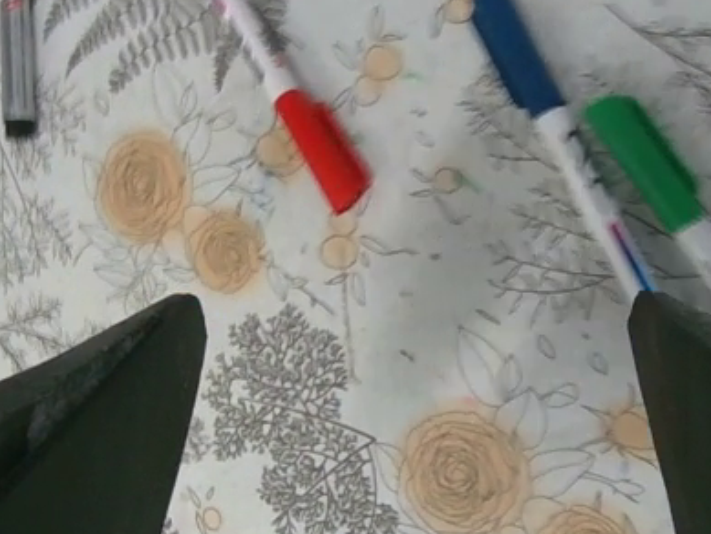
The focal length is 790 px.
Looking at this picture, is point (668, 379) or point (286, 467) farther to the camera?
point (286, 467)

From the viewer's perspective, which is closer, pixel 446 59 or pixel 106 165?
pixel 446 59

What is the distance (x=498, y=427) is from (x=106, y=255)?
0.500 feet

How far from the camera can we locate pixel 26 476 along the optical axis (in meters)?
0.089

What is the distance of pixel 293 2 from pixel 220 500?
16.8cm

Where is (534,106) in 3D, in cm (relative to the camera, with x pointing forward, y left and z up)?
(21.5, -5.0, 4.5)

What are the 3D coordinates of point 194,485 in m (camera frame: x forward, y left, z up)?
(0.279, 0.054, -0.074)

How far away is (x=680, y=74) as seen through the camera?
20.8 cm

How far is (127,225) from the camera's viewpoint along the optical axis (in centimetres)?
28.8

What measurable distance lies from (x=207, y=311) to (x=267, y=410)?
1.55 inches

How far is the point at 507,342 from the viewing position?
0.232 meters

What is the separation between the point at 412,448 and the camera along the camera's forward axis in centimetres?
24.6

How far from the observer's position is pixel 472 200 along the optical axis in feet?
0.769

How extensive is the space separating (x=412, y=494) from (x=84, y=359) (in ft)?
0.517

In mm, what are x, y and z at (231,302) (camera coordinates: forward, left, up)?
(271, 41, -12)

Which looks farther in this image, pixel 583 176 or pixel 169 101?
pixel 169 101

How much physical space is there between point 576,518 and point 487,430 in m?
0.035

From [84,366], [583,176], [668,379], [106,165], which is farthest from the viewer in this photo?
[106,165]

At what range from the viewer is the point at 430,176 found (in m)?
0.240

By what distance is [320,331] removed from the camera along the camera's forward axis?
25.7 cm

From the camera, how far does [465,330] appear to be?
237 millimetres

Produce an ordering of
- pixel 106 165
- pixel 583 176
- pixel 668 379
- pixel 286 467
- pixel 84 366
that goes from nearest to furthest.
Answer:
pixel 84 366, pixel 668 379, pixel 583 176, pixel 286 467, pixel 106 165

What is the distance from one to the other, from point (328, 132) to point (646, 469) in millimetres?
136
